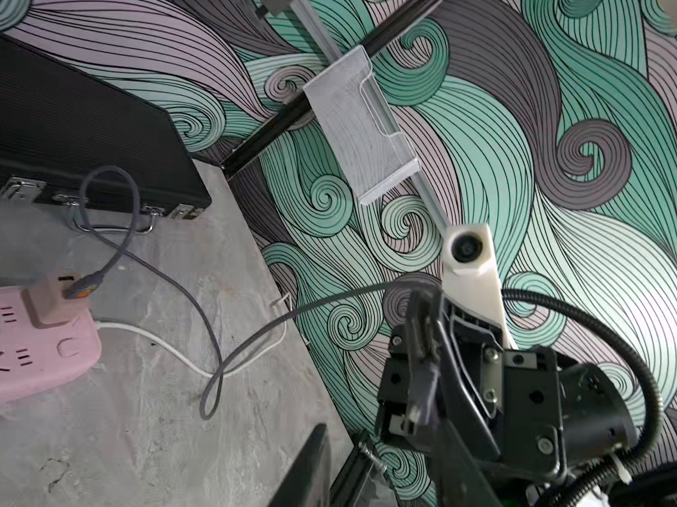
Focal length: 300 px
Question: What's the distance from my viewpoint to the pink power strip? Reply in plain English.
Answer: Somewhere near 0.290 metres.

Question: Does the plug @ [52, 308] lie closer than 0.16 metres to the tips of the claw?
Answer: Nope.

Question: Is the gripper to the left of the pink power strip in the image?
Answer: Nope.

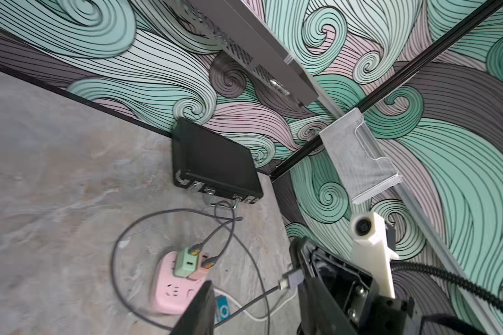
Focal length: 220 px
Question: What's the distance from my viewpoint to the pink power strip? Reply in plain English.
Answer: Somewhere near 0.404 metres.

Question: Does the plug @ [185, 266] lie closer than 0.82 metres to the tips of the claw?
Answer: Yep.

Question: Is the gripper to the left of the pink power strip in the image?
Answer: Nope.

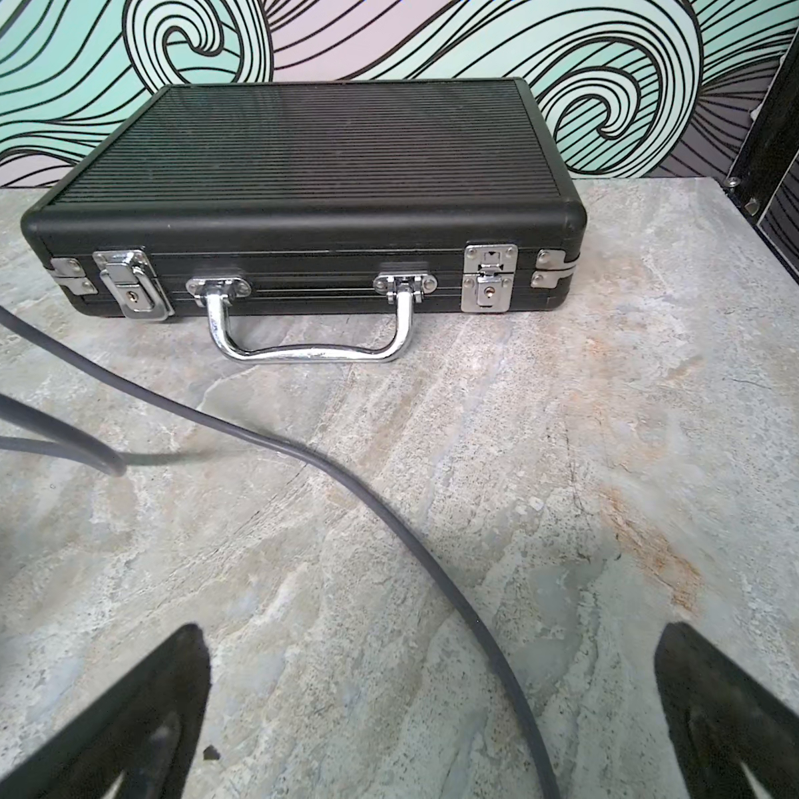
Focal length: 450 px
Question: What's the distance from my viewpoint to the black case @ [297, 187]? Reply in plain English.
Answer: Somewhere near 0.254 metres.

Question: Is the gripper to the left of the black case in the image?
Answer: Nope.

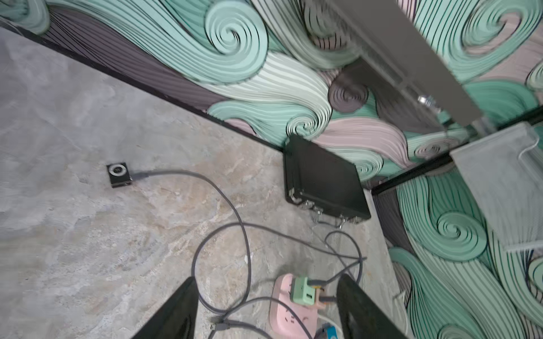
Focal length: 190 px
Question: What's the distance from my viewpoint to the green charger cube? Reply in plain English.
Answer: Somewhere near 0.347 metres.

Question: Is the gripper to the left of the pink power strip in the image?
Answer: Yep.

